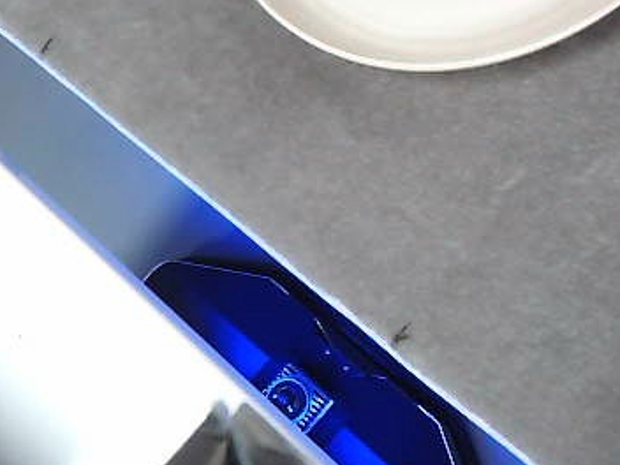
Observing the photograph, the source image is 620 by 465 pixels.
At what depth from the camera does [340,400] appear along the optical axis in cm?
92.8

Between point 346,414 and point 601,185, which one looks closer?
point 601,185

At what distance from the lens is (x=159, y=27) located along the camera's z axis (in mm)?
370

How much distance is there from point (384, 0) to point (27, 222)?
0.188 metres

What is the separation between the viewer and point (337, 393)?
3.058ft

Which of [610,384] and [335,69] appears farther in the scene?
[335,69]

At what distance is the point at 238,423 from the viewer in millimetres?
120

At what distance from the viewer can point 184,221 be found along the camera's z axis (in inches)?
45.89

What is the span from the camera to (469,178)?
324mm

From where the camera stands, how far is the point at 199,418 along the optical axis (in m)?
0.327

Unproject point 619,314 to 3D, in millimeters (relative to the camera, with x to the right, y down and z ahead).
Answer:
(112, 30, 303)

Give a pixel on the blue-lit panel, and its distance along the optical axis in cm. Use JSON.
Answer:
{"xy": [333, 404], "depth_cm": 92.6}

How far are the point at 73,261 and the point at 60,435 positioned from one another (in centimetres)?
7.9

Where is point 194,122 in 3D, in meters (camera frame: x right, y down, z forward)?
(-0.052, -0.050, 0.357)

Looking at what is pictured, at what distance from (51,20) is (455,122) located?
0.657 feet

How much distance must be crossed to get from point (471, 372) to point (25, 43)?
0.260 meters

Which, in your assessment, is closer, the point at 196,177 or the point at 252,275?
the point at 196,177

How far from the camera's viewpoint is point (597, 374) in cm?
30.1
